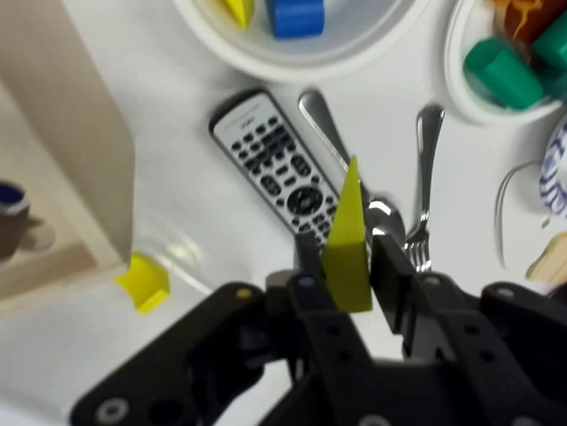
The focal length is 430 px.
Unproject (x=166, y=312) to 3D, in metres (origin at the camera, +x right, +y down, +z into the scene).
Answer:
(-0.109, 0.093, 0.401)

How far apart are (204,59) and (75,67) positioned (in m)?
0.086

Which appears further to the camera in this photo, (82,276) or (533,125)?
(533,125)

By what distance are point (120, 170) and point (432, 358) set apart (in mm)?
197

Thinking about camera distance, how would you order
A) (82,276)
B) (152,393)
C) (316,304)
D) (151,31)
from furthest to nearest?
(151,31)
(82,276)
(316,304)
(152,393)

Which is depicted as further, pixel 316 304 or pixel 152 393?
pixel 316 304

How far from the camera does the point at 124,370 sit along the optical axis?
0.295ft

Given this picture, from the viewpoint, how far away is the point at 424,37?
322mm

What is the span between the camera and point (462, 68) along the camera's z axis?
333 millimetres

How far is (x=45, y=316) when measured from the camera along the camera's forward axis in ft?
1.211

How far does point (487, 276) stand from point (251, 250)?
0.283 meters

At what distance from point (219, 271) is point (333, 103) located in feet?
0.578

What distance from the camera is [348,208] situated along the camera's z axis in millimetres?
162

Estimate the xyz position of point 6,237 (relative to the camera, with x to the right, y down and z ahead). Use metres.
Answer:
(-0.120, 0.011, 0.183)

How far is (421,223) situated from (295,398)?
14.26 inches

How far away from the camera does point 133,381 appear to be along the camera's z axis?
3.40 inches

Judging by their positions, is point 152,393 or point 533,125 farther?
point 533,125

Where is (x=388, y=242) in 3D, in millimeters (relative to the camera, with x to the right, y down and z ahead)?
(38, 11, 158)

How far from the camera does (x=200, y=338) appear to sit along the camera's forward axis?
0.100m

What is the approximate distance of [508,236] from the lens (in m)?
0.468

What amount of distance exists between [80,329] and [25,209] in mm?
249

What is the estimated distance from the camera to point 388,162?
37.6cm

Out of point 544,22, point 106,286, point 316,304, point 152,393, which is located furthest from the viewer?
point 106,286
